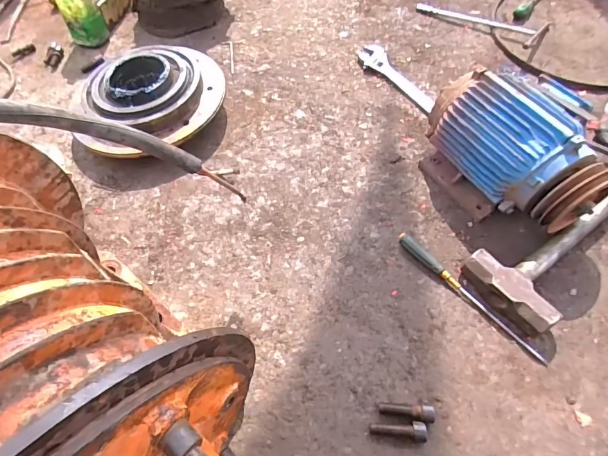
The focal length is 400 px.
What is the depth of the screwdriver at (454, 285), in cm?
62.6
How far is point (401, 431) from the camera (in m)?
0.513
